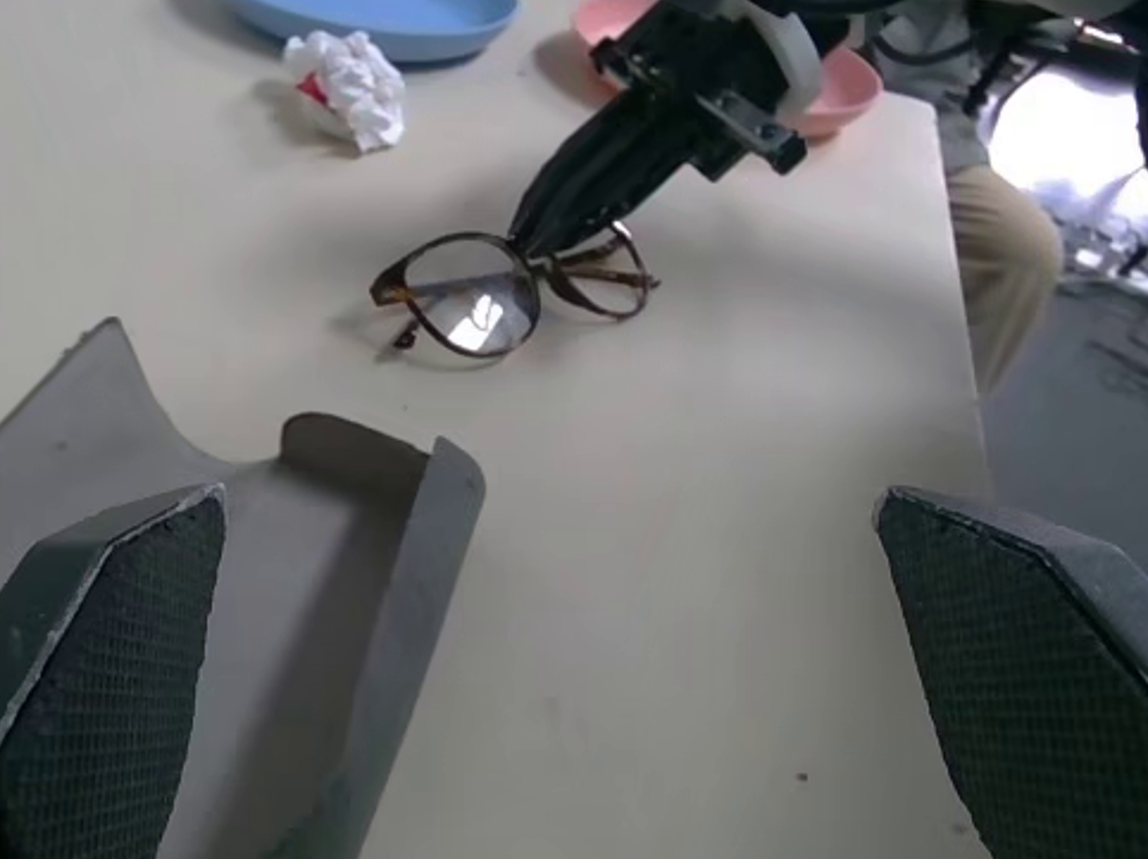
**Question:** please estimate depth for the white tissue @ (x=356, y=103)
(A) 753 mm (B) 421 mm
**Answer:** (B)

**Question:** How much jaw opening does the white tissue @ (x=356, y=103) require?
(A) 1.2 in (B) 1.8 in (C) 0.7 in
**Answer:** (B)

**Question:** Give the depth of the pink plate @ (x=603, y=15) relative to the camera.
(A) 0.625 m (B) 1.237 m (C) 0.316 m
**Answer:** (A)

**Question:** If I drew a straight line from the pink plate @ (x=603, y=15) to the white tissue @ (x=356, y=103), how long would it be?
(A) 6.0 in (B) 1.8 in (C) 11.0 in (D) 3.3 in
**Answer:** (C)

